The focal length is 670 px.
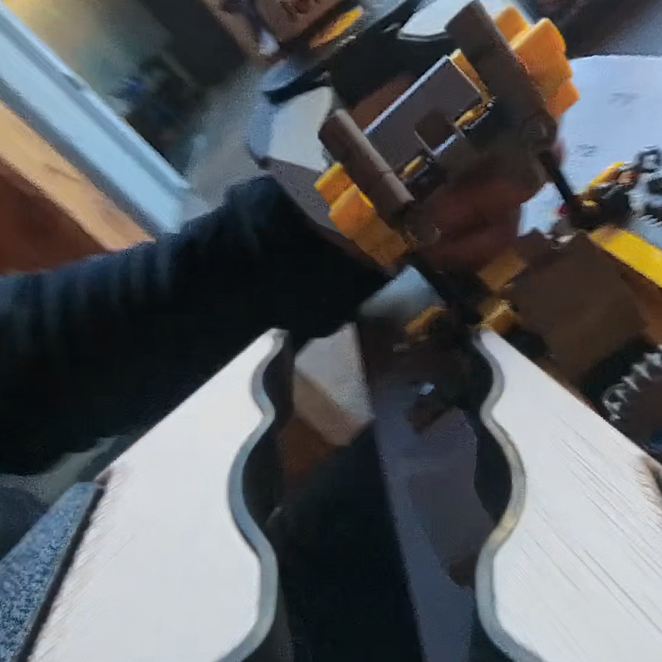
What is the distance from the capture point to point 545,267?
161mm

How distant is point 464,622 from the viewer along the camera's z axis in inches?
7.96

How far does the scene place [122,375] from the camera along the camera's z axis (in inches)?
15.93

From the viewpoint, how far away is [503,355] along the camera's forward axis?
0.397ft

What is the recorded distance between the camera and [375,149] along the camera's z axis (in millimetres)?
145

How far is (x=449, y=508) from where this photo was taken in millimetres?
156

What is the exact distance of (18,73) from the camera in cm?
484.1
